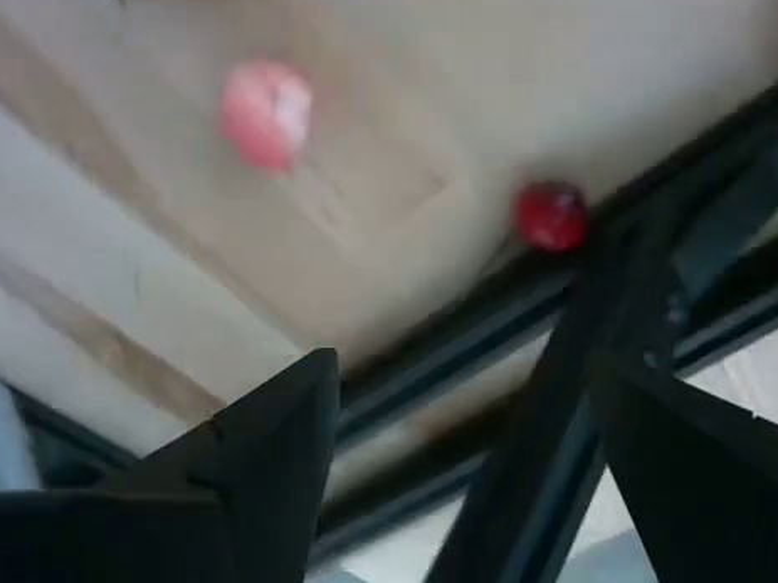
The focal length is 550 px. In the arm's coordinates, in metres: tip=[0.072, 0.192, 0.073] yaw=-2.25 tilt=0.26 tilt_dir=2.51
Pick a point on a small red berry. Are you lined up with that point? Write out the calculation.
Small red berry: at (550, 215)
Spot straight below the gripper: (456, 185)
Error right in the image: about 0.028 m
Error up in the image: about -0.003 m
Image right, in the arm's axes = (cos(yaw), sin(yaw)) = (cos(-2.25), sin(-2.25)) = (-0.628, -0.778)
Image up, in the arm's axes = (-sin(yaw), cos(yaw)) = (0.778, -0.628)
Move = error right * image right + error up * image up = 0.028 * (-0.628, -0.778) + (-0.003) * (0.778, -0.628) = (-0.020, -0.020) m
Goal = tip + move = (0.072, 0.192) + (-0.020, -0.020) = (0.052, 0.172) m
Length of the move = sqrt((-0.020)^2 + (-0.020)^2) = 0.028 m
Lined up (within 0.02 m)? 0.028 >= 0.02, so no
